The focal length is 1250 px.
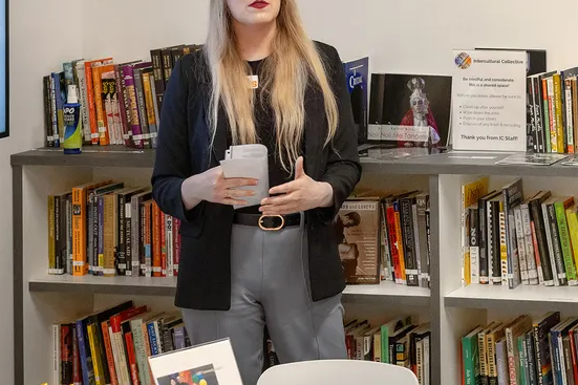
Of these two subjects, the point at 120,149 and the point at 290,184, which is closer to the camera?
the point at 290,184

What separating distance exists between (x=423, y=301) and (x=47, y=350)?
1.33 m

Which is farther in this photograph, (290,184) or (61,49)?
(61,49)

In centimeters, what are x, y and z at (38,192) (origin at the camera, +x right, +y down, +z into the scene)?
(-83, 0, 416)

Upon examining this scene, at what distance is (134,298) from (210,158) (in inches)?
45.2

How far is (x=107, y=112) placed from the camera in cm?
421

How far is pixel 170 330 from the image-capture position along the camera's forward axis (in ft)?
13.7

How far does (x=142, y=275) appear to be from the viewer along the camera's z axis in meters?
4.14

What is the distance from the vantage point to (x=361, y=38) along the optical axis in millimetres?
4139

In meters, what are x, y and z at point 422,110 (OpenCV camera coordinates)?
(0.43, -0.26, 3.99)

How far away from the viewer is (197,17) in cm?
431

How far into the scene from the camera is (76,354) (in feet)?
13.9

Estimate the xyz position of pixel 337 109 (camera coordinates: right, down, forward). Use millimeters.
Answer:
(136, -234, 3527)

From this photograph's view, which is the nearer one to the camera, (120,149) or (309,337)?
(309,337)

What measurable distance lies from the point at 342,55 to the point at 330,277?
988 millimetres

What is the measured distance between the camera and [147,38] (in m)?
4.40

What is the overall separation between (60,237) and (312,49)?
3.98 ft

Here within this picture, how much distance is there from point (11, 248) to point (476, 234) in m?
1.50

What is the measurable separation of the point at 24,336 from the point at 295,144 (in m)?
1.27

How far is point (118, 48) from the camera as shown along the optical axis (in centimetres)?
444

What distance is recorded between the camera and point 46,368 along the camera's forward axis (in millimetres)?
4267
